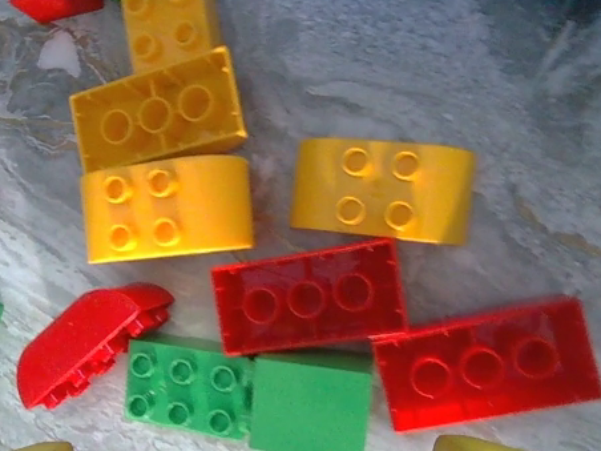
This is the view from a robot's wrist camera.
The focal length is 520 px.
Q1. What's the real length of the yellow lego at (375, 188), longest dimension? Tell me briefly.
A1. Roughly 0.061 m at its longest.

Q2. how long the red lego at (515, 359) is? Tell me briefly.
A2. 0.063 m end to end.

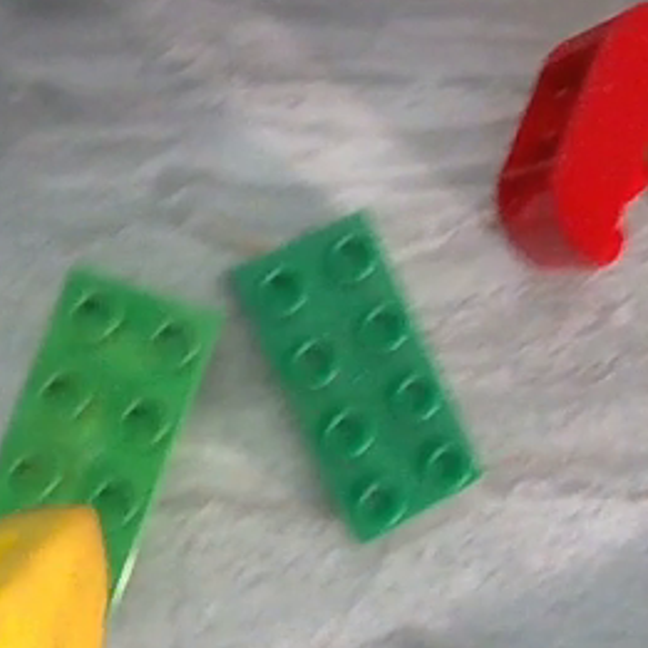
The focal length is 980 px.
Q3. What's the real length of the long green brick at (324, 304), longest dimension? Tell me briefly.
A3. Roughly 0.062 m at its longest.

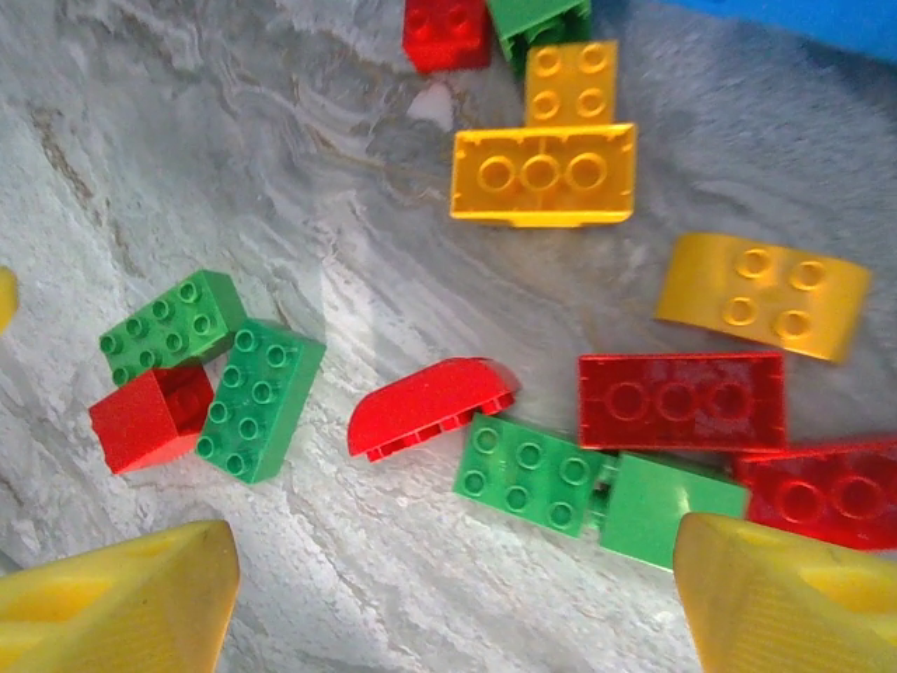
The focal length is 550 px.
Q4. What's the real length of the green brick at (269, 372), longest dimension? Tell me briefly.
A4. Roughly 0.064 m at its longest.

